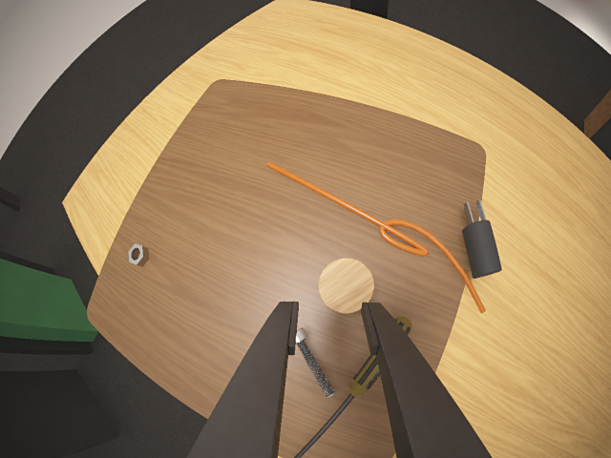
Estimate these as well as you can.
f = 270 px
**left or right to line up w/ pixel (145, 234)?**
Left

**Would the gripper still be short of pixel (422, 295) after advancing 10 cm in the direction it points?**
Nope

**in gripper-cam coordinates, is the bolt at (313, 364) an up move or a down move?**
Down

**The nut at (135, 254): still ahead of the fingertips after they advance 20 cm in the direction they face?**
Nope

